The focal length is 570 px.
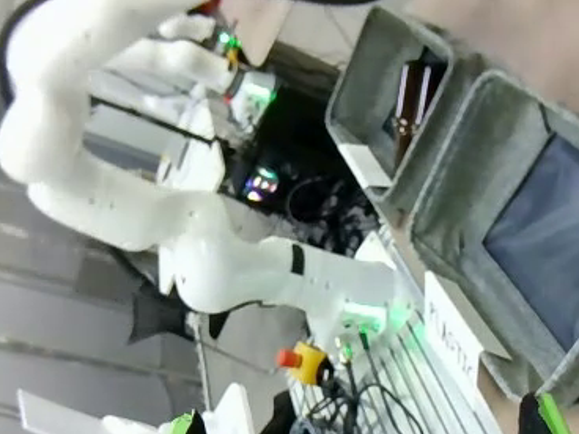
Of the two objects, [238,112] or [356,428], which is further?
[238,112]

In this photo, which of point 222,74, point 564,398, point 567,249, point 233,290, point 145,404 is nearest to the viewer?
point 564,398

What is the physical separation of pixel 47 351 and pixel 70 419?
304.9 centimetres

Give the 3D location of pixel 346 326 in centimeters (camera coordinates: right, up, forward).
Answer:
(10.3, -19.7, 102.4)

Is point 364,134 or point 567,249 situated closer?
point 567,249

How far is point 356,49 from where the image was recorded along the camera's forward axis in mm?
906

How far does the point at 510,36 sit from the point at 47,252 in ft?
14.70

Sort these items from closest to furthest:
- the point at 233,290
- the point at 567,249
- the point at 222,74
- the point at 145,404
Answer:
the point at 567,249 → the point at 233,290 → the point at 222,74 → the point at 145,404

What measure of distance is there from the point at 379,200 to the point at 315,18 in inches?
89.32

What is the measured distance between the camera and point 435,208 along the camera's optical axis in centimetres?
64.7

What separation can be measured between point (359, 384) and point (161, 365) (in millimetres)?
3595

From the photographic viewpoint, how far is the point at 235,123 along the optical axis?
7.330 ft

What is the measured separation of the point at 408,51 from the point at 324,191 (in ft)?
5.78

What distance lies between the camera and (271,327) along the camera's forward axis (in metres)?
3.07

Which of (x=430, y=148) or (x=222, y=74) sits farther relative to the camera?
(x=222, y=74)

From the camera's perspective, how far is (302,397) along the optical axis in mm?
1197

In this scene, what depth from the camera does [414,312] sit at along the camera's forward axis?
0.95 m

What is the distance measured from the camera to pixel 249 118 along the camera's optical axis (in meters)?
2.12

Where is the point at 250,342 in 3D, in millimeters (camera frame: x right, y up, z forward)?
(-217, -681, 3100)

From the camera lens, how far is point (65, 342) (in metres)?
3.94

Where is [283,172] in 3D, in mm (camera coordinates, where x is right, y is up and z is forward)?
(-25, 190, 2430)

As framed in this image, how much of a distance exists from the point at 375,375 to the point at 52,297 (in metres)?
3.80

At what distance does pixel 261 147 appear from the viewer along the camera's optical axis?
7.253ft
